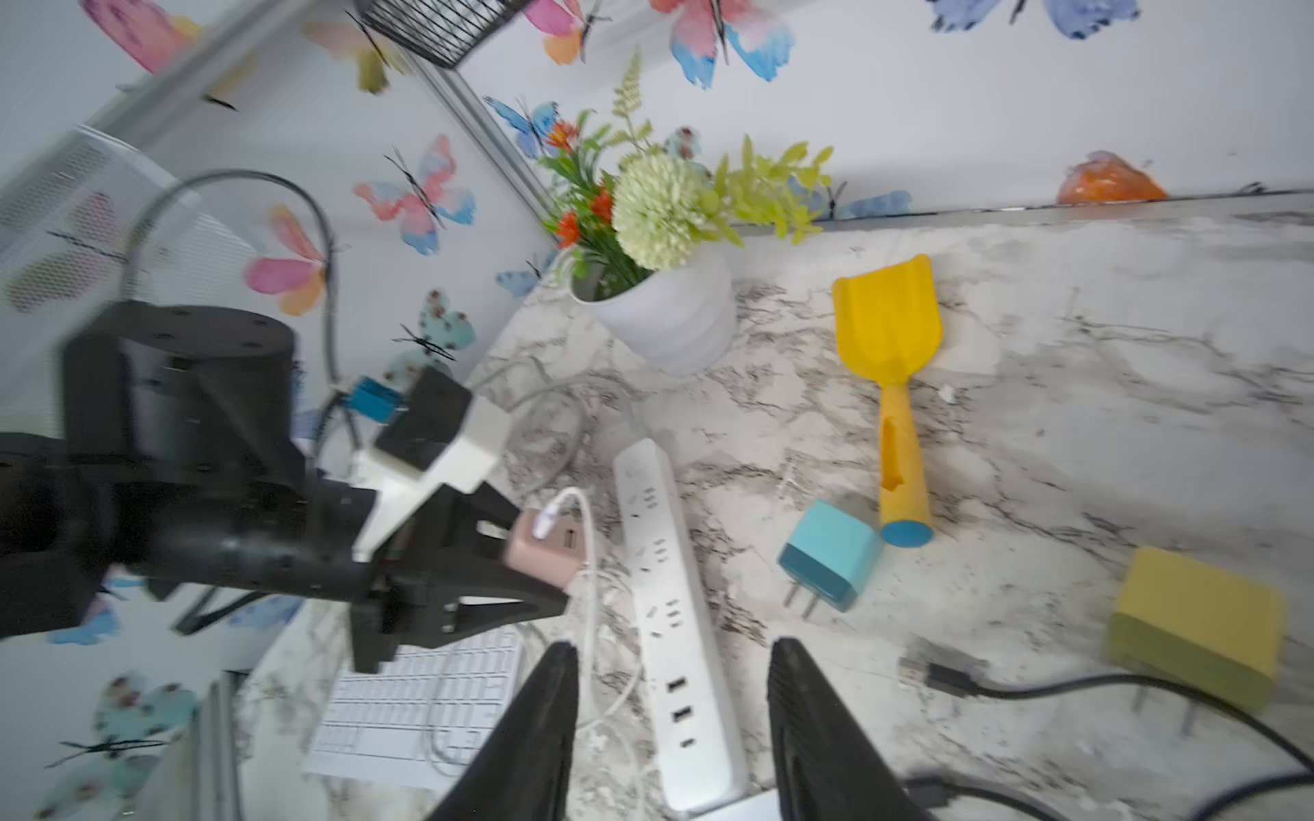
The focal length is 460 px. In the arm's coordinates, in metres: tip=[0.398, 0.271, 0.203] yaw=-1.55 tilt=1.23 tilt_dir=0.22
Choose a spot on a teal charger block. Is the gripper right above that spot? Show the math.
Teal charger block: pixel (827, 554)
Spot straight below the gripper: (860, 766)
Offset right in the picture ≈ 0.011 m, ignoring height (the point only appears left of the landing spot because of the viewpoint)
Offset up in the picture ≈ 0.088 m
Picture right, in the arm's axes = (cos(yaw), sin(yaw)) = (cos(-1.55), sin(-1.55)) = (0.021, -1.000)
Picture up, in the arm's axes = (-sin(yaw), cos(yaw)) = (1.000, 0.021)
Move = offset right × picture right + offset up × picture up = 0.011 × (0.021, -1.000) + 0.088 × (1.000, 0.021) = (0.088, -0.009) m
New position = tip + move = (0.398, 0.271) + (0.088, -0.009) = (0.486, 0.262) m
Distance to move = √(0.088² + (-0.009)²) = 0.088 m
Lined up (within 0.02 m)? 0.088 ≥ 0.02, so no
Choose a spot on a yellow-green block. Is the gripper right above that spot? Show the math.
Yellow-green block: pixel (1201, 626)
Spot straight below the gripper: (860, 766)
Offset right in the picture ≈ 0.140 m
Offset up in the picture ≈ 0.033 m
Picture right, in the arm's axes = (cos(yaw), sin(yaw)) = (cos(-1.55), sin(-1.55)) = (0.021, -1.000)
Picture up, in the arm's axes = (-sin(yaw), cos(yaw)) = (1.000, 0.021)
Move = offset right × picture right + offset up × picture up = 0.140 × (0.021, -1.000) + 0.033 × (1.000, 0.021) = (0.036, -0.139) m
New position = tip + move = (0.398, 0.271) + (0.036, -0.139) = (0.434, 0.132) m
Distance to move = √(0.036² + (-0.139)²) = 0.144 m
Lined up (within 0.02 m)? 0.144 ≥ 0.02, so no
